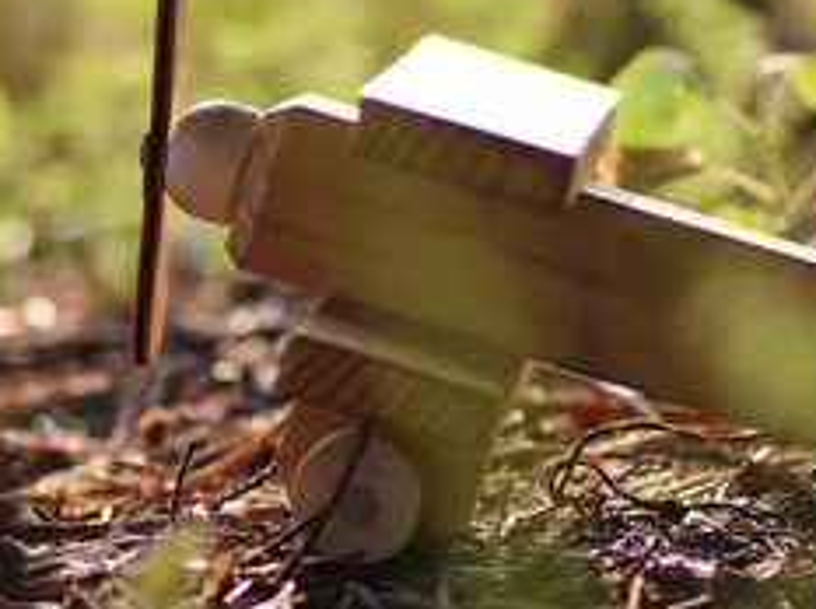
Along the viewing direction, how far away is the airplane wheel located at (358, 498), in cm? 51.2 centimeters.
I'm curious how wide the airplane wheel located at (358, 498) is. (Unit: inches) 0.7 inches.
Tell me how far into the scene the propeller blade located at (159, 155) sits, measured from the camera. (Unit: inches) 20.4 inches.
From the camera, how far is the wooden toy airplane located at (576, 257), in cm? 50.7 centimeters.
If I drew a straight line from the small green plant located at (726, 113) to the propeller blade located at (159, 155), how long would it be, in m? 0.114 meters.
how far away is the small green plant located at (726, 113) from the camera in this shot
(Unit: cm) 59.5 centimeters.
